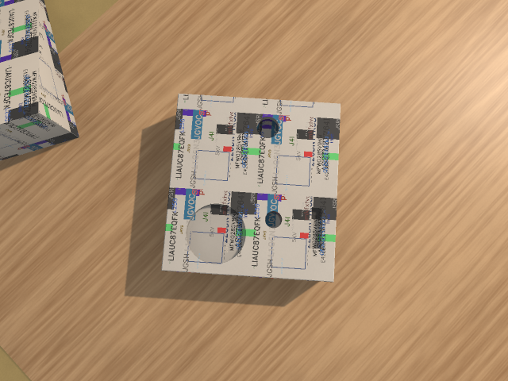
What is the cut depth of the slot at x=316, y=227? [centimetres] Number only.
0.4

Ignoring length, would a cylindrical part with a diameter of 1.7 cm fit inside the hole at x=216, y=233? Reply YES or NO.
YES.

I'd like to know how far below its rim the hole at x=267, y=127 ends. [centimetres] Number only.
1.7

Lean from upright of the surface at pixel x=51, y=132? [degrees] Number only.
0

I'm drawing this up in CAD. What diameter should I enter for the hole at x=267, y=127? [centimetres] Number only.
1.4

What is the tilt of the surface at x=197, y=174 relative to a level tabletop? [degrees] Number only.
0

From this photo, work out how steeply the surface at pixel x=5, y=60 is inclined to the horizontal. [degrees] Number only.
23

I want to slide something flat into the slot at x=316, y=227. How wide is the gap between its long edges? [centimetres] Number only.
0.7

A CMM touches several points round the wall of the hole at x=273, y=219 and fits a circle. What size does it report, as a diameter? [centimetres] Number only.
1.0

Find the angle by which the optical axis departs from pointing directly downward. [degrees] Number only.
8

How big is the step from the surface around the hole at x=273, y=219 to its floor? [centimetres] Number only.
1.9

